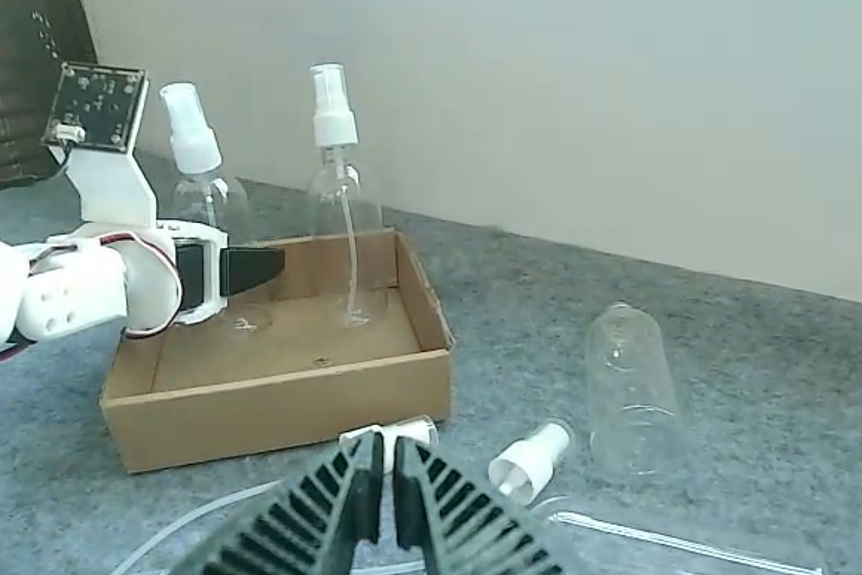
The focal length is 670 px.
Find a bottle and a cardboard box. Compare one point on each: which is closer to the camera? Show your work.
Bottle: pixel (347, 219), depth ≈ 37.0 cm
Cardboard box: pixel (211, 390), depth ≈ 28.6 cm
Depths: 28.6 < 37.0
Answer: cardboard box
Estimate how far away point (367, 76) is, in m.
0.516
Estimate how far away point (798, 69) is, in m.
0.369
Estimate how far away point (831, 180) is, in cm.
38.6
